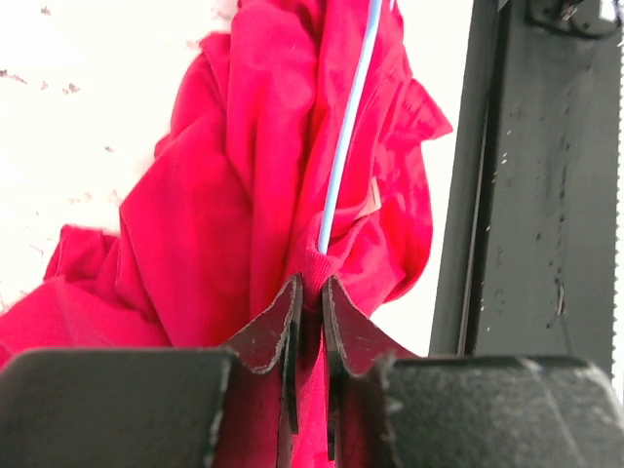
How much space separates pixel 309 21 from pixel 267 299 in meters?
0.172

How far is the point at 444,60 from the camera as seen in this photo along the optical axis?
308mm

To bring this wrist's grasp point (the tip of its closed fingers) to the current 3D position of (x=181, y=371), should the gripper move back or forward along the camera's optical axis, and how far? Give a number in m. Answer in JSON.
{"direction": "back", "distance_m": 0.115}

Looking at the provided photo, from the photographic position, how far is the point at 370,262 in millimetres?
226

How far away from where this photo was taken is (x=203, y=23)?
10.67 inches

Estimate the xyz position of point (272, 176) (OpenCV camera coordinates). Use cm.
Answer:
(-2.4, -3.1, 20.2)

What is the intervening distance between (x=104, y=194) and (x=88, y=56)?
3.77 inches

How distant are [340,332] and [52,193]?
0.228 meters

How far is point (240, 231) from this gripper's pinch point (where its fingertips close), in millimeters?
75

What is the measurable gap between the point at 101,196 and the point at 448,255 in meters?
0.242

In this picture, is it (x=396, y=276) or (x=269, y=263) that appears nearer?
(x=269, y=263)

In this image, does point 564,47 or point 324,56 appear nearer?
point 324,56

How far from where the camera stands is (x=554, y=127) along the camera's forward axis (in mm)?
316

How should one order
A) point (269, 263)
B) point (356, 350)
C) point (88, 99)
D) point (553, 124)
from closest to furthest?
point (356, 350), point (269, 263), point (88, 99), point (553, 124)

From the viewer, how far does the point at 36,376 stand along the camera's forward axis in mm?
33

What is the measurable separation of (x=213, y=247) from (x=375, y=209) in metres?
0.102

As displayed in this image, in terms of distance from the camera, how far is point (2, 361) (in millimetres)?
198

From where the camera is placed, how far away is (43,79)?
24.3 centimetres

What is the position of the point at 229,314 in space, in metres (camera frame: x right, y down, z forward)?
(-0.047, 0.042, 0.203)

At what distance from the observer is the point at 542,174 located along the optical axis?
307 mm

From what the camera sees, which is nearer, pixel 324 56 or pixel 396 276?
pixel 324 56

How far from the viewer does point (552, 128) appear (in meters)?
0.315

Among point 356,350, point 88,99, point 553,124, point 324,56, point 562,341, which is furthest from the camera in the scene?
point 553,124

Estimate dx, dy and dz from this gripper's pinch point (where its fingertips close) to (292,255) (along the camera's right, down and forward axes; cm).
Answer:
(-1.2, -0.8, 5.6)

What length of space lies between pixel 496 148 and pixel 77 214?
0.306m

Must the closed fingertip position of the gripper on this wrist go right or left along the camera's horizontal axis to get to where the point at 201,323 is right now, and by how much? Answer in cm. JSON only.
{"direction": "left", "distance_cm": 5.6}

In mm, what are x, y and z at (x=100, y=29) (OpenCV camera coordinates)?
(-147, -139, 255)
